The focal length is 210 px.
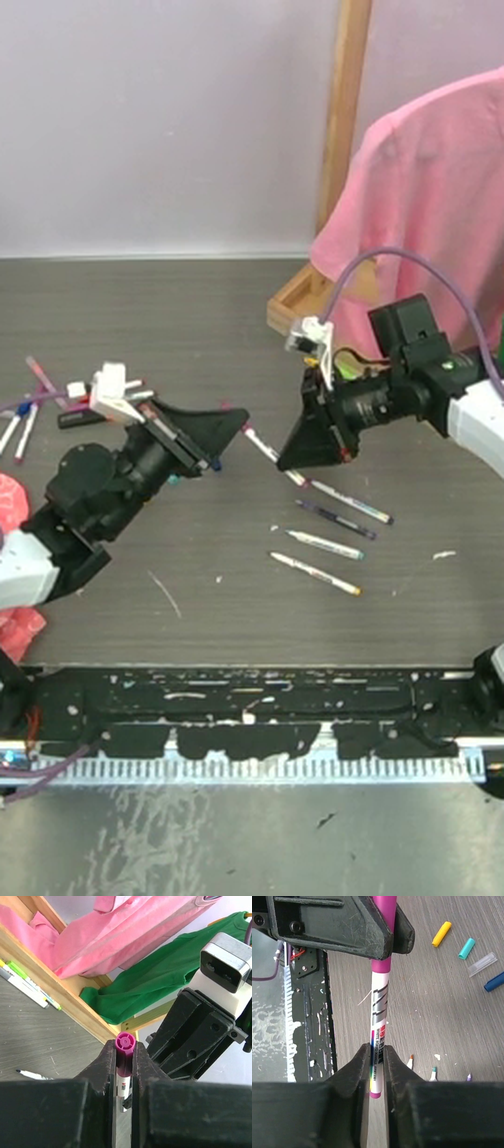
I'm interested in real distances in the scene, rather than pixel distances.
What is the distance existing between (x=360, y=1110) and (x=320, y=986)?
421 millimetres

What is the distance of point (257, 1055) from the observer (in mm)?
514

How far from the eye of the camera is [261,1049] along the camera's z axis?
512 mm

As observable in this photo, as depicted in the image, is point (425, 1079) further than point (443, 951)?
No

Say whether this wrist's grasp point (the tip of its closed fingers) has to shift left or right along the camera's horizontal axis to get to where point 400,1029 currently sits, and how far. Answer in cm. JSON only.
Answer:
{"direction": "right", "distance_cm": 3.8}

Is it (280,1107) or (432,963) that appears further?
(432,963)

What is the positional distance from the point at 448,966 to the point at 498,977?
77 mm

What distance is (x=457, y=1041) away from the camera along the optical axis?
0.302 metres

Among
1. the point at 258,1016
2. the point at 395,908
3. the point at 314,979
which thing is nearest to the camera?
the point at 395,908

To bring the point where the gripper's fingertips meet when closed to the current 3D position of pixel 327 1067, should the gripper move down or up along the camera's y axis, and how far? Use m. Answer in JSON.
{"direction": "down", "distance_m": 0.070}

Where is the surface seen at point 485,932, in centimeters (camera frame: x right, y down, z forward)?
(16.5, -13.8, 31.3)

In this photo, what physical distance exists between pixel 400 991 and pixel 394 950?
25.1 centimetres

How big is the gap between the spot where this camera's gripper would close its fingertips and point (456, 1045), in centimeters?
19.3

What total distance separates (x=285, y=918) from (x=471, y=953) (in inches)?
11.03

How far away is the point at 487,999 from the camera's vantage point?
294mm

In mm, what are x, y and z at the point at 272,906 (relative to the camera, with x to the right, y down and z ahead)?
(-63, -69, 123)

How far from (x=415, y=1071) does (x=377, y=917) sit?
0.871 feet

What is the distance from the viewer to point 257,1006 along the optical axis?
555mm

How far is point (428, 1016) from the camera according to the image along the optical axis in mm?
331

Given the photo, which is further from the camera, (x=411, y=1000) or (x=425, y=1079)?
(x=411, y=1000)

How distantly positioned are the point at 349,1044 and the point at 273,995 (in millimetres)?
277

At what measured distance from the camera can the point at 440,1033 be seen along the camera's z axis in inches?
12.45

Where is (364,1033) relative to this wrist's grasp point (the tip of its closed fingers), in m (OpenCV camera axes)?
(-0.025, 0.001, 0.233)

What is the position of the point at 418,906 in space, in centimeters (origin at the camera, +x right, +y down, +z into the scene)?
(7.4, -21.4, 37.9)

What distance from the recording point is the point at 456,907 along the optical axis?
0.344 meters

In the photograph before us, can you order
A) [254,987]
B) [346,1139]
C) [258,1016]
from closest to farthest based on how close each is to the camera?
1. [346,1139]
2. [258,1016]
3. [254,987]

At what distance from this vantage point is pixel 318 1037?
433 millimetres
